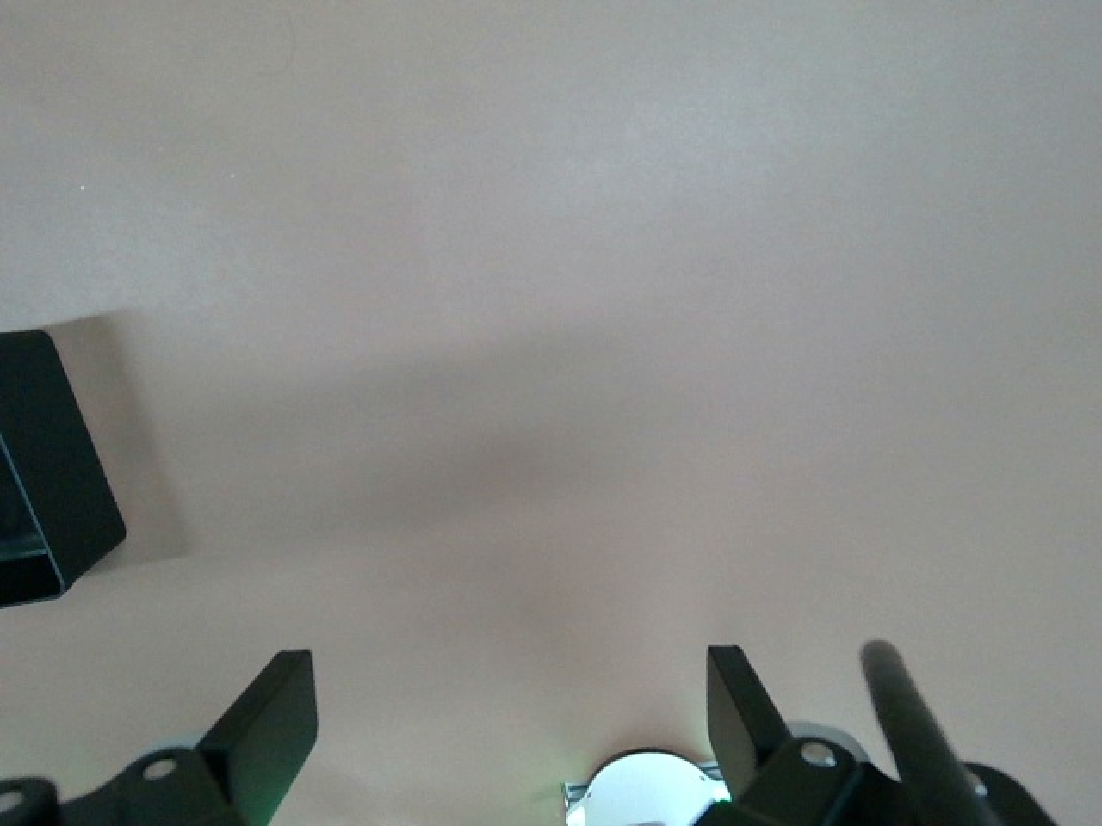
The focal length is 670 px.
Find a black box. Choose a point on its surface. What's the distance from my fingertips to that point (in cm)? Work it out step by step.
Where the fingertips would meet: at (511, 658), depth: about 16.4 cm
Black box: at (59, 511), depth: about 58.7 cm
Ahead = object depth - fingertip depth = 58.7 - 16.4 = 42.3 cm
Right of the fingertips: about -43.0 cm
Down from the fingertips: about 2.6 cm
Straight-line distance = sqrt(ahead^2 + right^2 + down^2) = sqrt(42.3^2 + (-43.0)^2 + 2.6^2) = 60.4 cm
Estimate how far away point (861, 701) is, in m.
0.696
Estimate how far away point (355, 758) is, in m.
0.747
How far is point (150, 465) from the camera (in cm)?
66.5
